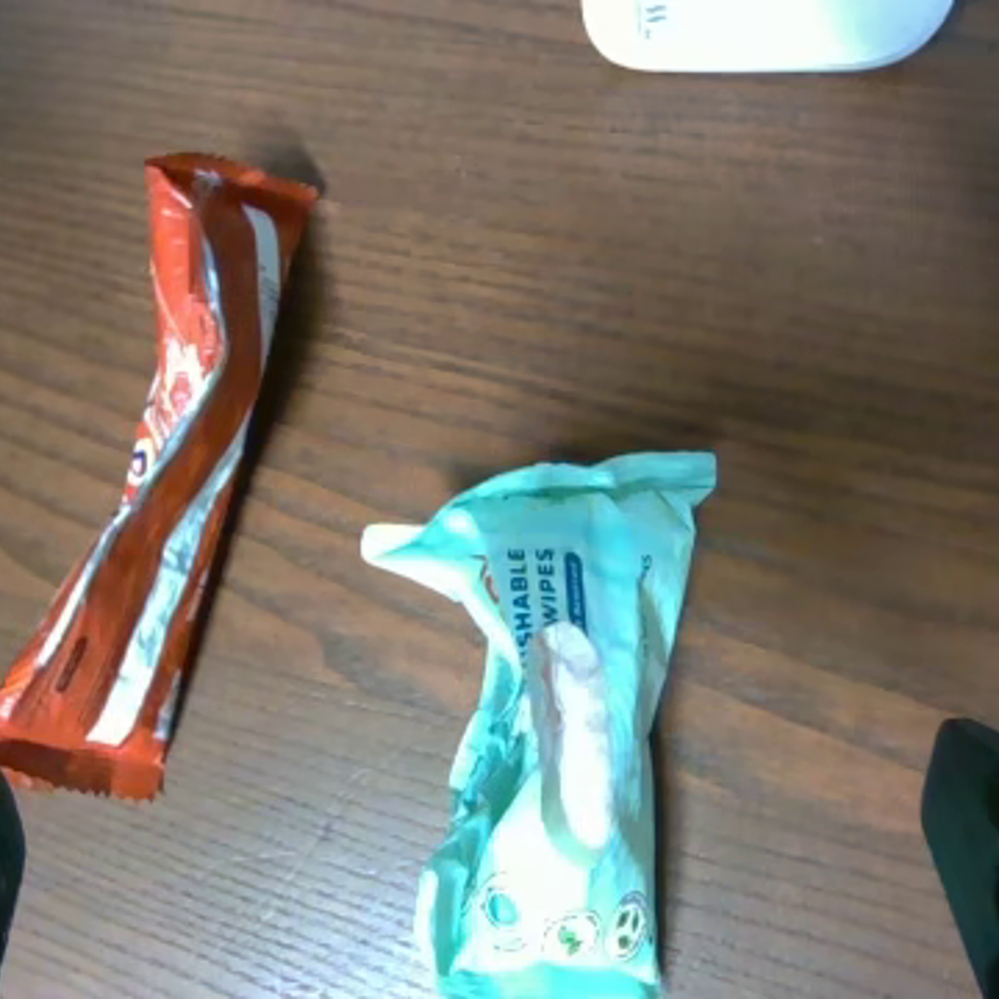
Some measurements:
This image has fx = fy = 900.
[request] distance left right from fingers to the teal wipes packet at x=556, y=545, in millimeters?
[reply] 23 mm right
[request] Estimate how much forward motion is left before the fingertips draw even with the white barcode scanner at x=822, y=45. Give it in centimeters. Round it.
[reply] 18 cm
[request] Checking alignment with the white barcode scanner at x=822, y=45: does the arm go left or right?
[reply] Right
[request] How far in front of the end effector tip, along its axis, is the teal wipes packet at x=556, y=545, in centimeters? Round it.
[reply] 10 cm
